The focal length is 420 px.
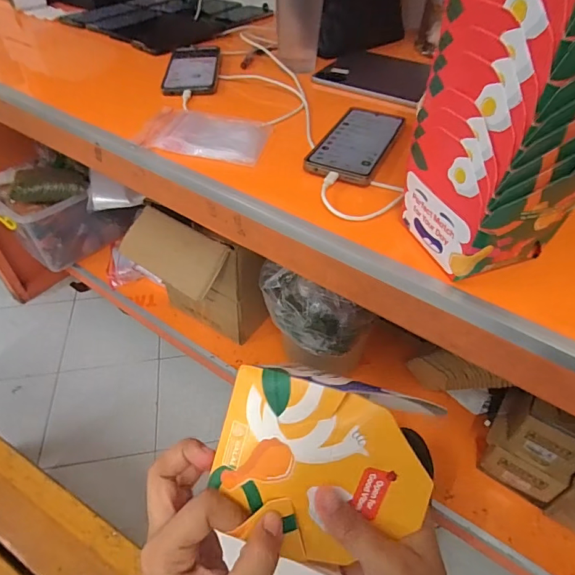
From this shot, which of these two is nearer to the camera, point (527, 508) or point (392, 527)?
point (392, 527)

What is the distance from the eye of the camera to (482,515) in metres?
0.848

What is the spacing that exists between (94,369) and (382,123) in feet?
3.721

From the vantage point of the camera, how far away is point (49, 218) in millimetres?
1197

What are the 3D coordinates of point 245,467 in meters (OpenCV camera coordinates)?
(-0.023, 0.100, 0.237)

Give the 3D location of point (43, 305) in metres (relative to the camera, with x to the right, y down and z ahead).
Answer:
(-0.825, 0.062, 1.435)

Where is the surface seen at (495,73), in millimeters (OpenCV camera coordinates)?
(127, -131, 260)

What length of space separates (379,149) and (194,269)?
54.4 centimetres

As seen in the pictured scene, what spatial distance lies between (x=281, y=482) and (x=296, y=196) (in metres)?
0.314

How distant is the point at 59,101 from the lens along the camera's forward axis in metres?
1.113

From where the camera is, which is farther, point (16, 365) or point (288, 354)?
point (16, 365)

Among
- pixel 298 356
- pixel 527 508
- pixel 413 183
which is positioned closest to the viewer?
pixel 413 183

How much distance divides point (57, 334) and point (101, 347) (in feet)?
0.521

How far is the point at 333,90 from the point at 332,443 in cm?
59.8

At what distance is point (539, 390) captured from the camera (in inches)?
13.73

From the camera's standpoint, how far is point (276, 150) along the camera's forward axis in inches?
19.80

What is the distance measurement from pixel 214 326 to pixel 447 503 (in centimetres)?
68.9

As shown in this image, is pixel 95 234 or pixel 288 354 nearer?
pixel 288 354

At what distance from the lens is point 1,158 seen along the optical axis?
4.047ft

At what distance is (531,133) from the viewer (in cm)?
25.5

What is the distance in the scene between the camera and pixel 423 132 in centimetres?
33.5

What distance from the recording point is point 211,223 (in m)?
0.484

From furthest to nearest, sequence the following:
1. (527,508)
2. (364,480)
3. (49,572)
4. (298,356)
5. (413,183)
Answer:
(298,356) → (527,508) → (49,572) → (413,183) → (364,480)
